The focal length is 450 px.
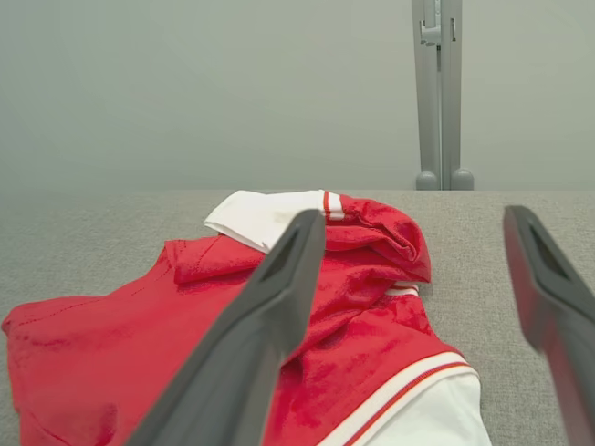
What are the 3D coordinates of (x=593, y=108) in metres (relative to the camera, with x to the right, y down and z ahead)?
(0.476, -0.183, 0.636)

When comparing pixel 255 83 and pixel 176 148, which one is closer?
pixel 255 83

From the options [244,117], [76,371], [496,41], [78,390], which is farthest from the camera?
[244,117]

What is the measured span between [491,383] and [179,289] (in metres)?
0.236

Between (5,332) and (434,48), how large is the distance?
2.051 ft

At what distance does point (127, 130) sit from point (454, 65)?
24.52 inches

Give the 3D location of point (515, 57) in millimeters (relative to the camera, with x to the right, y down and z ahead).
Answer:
(338, -260, 638)

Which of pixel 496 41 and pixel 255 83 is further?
pixel 255 83

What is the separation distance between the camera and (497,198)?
17.56 inches

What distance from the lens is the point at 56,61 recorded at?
88.5 centimetres

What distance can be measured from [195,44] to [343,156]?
1.027 ft

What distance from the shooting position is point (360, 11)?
26.43 inches

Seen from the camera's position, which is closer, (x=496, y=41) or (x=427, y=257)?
(x=427, y=257)

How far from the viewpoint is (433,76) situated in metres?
0.692

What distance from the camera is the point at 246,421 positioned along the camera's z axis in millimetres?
71

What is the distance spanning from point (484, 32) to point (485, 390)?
57.7 cm

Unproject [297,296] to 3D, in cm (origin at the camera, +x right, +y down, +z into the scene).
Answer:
(0.0, 1.4, 8.8)

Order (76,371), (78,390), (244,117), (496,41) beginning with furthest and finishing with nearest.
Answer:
1. (244,117)
2. (496,41)
3. (76,371)
4. (78,390)

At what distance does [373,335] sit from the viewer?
0.277 metres

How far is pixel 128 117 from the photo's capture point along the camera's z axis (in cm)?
90.4

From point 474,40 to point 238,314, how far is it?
0.699m

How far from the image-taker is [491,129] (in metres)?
0.712

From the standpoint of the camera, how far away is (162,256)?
411 mm
